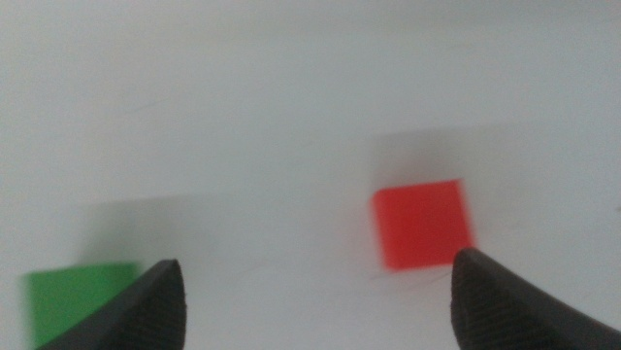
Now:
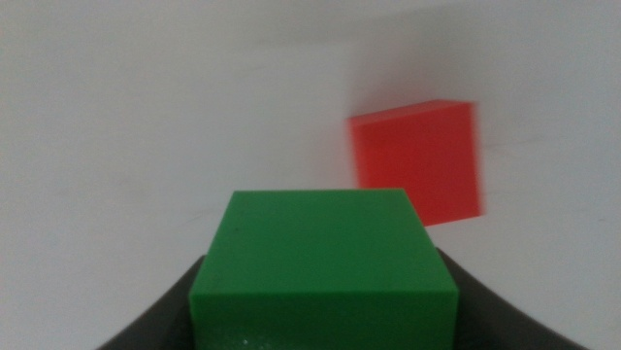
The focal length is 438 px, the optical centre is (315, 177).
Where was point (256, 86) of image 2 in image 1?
[304, 171]
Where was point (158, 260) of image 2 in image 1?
[212, 303]
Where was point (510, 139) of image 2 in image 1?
[499, 223]
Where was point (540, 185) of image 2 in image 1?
[528, 262]
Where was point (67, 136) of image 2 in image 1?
[162, 199]
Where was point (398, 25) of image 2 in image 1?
[409, 136]
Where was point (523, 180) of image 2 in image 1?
[513, 257]
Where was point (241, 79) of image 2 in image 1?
[294, 166]
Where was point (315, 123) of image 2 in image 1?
[346, 201]
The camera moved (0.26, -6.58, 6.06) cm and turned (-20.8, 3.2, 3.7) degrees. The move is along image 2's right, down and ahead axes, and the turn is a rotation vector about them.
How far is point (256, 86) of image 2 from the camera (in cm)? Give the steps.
In image 1: (304, 171)
Lens distortion: small
Without the rotation = (304, 171) rotated by (20.8, -3.2, -3.7) degrees = (272, 5)
Parallax in y = 5 − 86 = -81 px
Pixels from centre = 5 − 177 = -172 px
Depth = (focal length × move down − pixels from centre × move ahead) / parallax = (438 × (-6.58) − (-172) × 6.06) / (-81) = (-2882.04 − (-1042.32)) / (-81) = -1839.72 / (-81) = 22.7 cm
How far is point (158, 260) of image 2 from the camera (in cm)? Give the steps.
In image 1: (212, 303)
Lens distortion: small
Without the rotation = (212, 303) rotated by (20.8, -3.2, -3.7) degrees = (193, 148)
Parallax in y = 148 − 260 = -112 px
Pixels from centre = 148 − 177 = -29 px
Depth = (focal length × move down − pixels from centre × move ahead) / parallax = (438 × (-6.58) − (-29) × 6.06) / (-112) = (-2882.04 − (-175.74)) / (-112) = -2706.3 / (-112) = 24.2 cm
